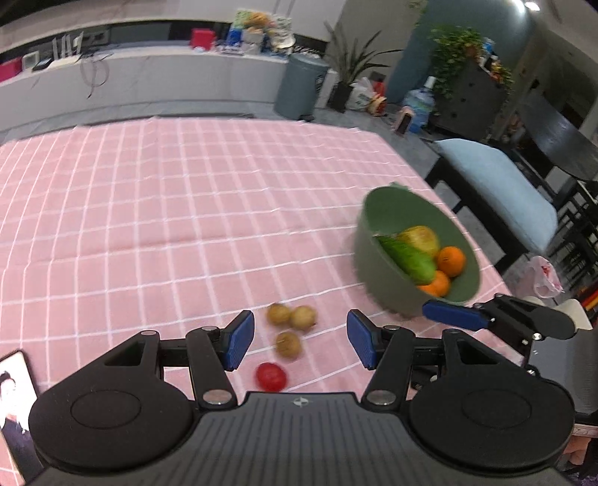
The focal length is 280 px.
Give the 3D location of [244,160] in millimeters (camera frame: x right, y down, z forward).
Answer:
(-86, -136, 409)

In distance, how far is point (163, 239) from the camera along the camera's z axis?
27.2cm

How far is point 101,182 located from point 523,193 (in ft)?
3.11

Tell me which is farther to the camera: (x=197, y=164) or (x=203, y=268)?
(x=197, y=164)

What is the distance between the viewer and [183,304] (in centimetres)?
23.4

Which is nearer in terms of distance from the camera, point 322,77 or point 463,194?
point 463,194

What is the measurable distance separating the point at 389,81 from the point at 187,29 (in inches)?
68.10

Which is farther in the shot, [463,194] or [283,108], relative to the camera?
[283,108]

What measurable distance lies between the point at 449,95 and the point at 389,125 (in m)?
0.78

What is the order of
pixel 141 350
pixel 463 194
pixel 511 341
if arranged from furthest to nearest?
pixel 463 194 > pixel 511 341 > pixel 141 350

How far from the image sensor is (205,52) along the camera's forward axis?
1.19 metres

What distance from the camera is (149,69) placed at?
107.5 cm

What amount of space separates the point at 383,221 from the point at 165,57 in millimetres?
1435

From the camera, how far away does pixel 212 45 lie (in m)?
1.27

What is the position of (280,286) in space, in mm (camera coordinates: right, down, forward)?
(-19, 38, 281)

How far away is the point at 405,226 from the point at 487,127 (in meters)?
3.25

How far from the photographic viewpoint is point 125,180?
308 millimetres

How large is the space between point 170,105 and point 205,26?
0.57 metres

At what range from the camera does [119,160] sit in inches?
12.99

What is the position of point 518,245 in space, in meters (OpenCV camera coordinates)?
(0.571, -0.008, 0.561)

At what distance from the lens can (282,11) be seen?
1283mm

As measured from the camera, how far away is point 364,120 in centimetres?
194.9

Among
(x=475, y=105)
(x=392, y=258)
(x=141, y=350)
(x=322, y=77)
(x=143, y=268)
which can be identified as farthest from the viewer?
(x=475, y=105)
